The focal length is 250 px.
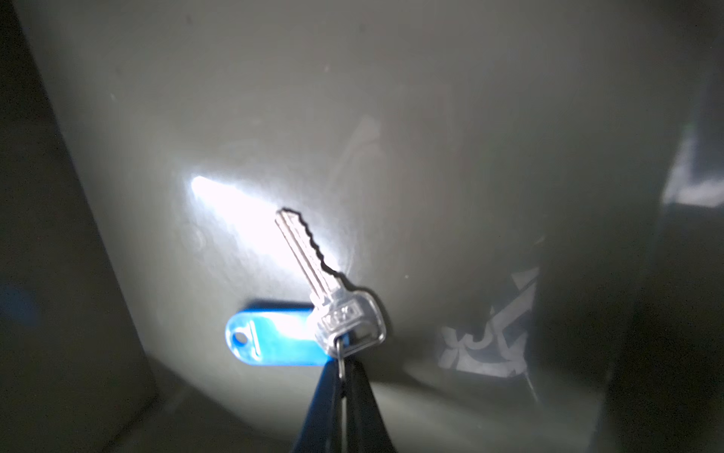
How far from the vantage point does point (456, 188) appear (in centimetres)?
6.9

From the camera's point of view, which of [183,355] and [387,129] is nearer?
[387,129]

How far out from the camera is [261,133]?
75 millimetres

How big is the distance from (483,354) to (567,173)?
53 millimetres

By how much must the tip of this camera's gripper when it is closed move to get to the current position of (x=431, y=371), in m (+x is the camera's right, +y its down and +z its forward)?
(0.026, -0.007, -0.012)

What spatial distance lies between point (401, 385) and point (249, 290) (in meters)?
0.061

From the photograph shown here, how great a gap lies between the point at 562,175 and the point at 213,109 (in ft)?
0.318

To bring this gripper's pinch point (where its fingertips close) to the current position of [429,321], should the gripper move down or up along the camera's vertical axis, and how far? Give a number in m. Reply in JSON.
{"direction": "up", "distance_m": 0.024}

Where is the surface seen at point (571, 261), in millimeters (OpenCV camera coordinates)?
(60, 8, 68)

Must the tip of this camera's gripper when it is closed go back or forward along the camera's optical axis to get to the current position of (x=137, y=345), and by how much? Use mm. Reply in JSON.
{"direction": "forward", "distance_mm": 25}

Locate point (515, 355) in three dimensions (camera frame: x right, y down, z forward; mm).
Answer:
(52, 37, 79)

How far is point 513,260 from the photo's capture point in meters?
0.071

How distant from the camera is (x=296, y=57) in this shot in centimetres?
6.7

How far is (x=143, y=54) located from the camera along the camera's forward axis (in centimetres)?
7.7

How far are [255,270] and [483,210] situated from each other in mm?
73

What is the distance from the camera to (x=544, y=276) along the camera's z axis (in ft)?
0.233

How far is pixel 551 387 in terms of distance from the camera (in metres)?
0.080

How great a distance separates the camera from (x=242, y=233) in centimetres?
8.3

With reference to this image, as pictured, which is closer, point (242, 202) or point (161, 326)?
point (242, 202)

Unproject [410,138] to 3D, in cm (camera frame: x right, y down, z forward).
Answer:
(1.6, -2.2, 6.7)

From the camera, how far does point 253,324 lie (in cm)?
9.0

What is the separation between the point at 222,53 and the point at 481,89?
0.069 meters

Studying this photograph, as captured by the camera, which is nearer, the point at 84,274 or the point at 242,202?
the point at 242,202

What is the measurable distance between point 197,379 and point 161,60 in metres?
0.120

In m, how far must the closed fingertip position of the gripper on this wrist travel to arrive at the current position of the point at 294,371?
0.022
